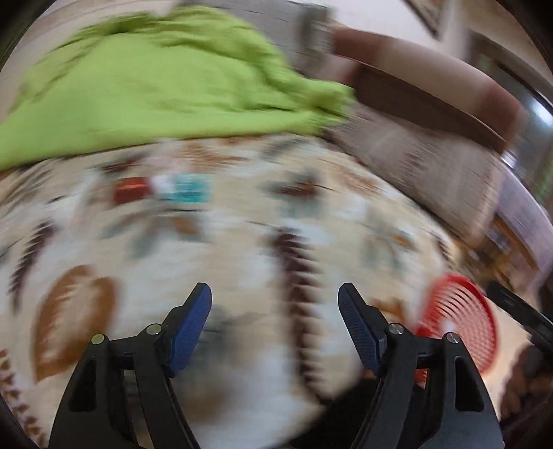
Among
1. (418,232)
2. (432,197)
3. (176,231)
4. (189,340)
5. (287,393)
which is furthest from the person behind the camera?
(432,197)

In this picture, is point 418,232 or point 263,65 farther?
point 263,65

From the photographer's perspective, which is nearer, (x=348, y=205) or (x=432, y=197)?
(x=348, y=205)

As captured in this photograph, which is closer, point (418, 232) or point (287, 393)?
point (287, 393)

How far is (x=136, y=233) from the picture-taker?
0.24 m

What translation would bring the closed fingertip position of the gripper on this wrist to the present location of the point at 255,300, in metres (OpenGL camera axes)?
(-0.021, -0.040, -0.087)

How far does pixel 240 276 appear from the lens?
0.24 metres

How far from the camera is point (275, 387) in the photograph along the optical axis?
16.0 centimetres

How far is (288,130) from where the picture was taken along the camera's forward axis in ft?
1.97

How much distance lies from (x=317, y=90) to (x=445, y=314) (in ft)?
2.13

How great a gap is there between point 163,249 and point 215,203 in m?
0.12

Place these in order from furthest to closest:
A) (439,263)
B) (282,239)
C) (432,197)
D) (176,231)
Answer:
1. (432,197)
2. (439,263)
3. (282,239)
4. (176,231)

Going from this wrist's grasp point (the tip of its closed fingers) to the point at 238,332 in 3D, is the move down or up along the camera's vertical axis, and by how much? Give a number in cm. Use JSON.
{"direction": "down", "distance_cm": 6.5}

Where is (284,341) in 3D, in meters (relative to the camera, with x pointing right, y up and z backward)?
(0.009, -0.111, -0.193)

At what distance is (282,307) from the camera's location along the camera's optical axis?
218mm

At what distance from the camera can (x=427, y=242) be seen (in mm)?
372

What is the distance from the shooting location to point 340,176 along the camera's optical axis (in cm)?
47.7

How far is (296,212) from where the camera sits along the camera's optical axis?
34.6cm

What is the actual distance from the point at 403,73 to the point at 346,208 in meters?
0.66

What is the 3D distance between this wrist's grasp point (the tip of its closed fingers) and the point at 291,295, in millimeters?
110

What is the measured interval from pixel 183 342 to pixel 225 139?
51.0 centimetres

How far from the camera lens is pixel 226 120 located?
0.48m

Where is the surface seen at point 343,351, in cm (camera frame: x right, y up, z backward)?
(7.4, -13.4, -19.9)

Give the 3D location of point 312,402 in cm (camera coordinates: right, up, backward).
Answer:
(3.6, -17.1, -15.8)

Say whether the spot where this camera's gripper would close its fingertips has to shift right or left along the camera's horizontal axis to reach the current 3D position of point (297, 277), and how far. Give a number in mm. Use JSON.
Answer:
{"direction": "right", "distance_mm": 27}

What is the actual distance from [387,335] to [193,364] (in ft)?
0.54

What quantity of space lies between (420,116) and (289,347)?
85.3 centimetres
